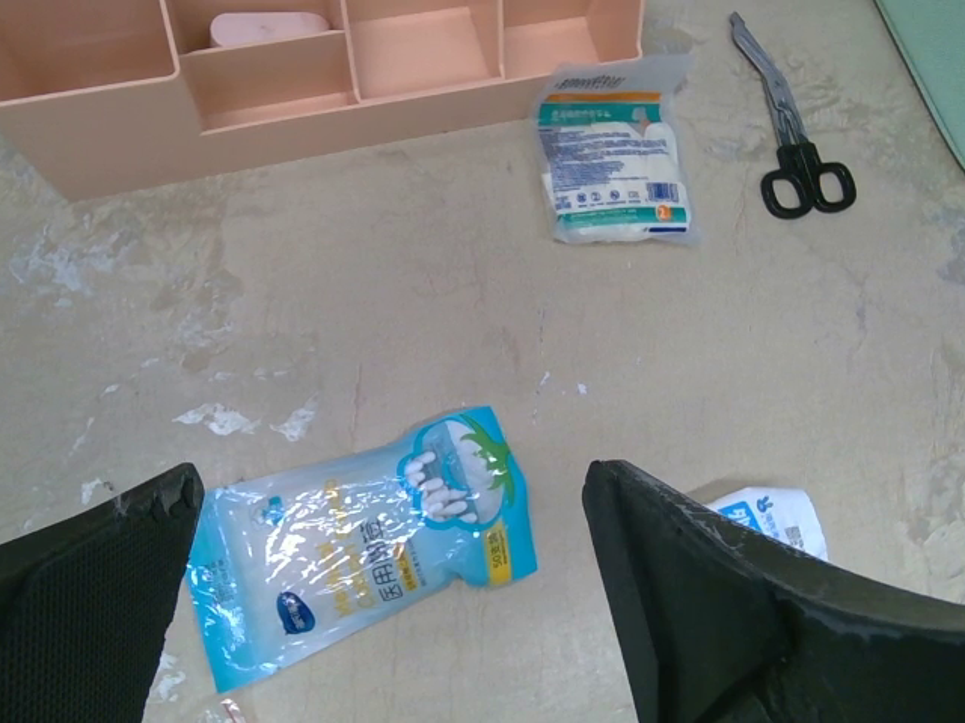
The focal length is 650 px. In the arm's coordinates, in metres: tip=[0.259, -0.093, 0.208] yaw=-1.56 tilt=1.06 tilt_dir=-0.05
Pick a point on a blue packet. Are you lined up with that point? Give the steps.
Blue packet: pixel (338, 538)
Going straight down, the gripper lands at: (377, 500)
Gap right in the picture ≈ -0.019 m
Gap up in the picture ≈ -0.019 m
Picture right, in the arm's axes = (cos(yaw), sin(yaw)) = (cos(-1.56), sin(-1.56)) = (0.011, -1.000)
Picture up, in the arm's axes = (-sin(yaw), cos(yaw)) = (1.000, 0.011)
Move = gap right · picture right + gap up · picture up = -0.019 · (0.011, -1.000) + (-0.019) · (1.000, 0.011) = (-0.019, 0.019) m
Goal = tip + move = (0.259, -0.093) + (-0.019, 0.019) = (0.240, -0.074) m
Length of the move = √((-0.019)² + 0.019²) = 0.027 m
Lined up (within 0.02 m)? 0.027 ≥ 0.02, so no
